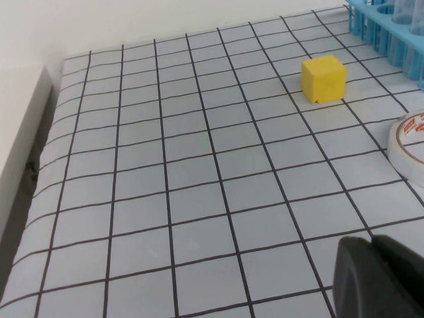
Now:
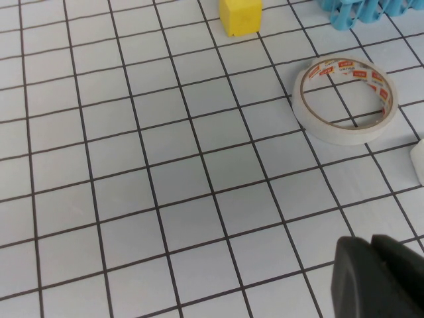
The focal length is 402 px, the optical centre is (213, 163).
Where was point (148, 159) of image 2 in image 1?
[229, 208]
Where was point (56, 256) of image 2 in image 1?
[126, 299]
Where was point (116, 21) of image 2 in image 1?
[204, 98]
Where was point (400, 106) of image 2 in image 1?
out of view
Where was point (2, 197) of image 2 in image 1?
[80, 239]
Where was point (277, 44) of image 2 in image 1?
[364, 107]
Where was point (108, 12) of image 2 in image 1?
[196, 92]
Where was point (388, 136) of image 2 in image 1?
out of view
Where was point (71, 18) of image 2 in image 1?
[164, 98]
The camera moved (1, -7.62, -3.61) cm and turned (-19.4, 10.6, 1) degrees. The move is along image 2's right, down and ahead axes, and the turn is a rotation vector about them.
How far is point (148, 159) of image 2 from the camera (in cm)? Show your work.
Match in image 1: (229, 208)
Lens distortion: small
With the camera's turn undone = (229, 208) rotated by (19.4, -10.6, -1) degrees = (153, 70)
Disparity in y = 70 − 159 = -89 px
Pixels from centre = 70 − 163 = -93 px
Depth = (focal length × move down − pixels from centre × move ahead) / disparity = (402 × (-7.62) − (-93) × (-3.61)) / (-89) = (-3063.24 − 335.73) / (-89) = -3398.97 / (-89) = 38.2 cm
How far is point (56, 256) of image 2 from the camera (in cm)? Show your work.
Match in image 1: (126, 299)
Lens distortion: small
With the camera's turn undone = (126, 299) rotated by (19.4, -10.6, -1) degrees = (52, 163)
Disparity in y = 163 − 256 = -93 px
Pixels from centre = 163 − 163 = 0 px
Depth = (focal length × move down − pixels from centre × move ahead) / disparity = (402 × (-7.62) − 0 × (-3.61)) / (-93) = (-3063.24 − 0) / (-93) = -3063.24 / (-93) = 32.9 cm
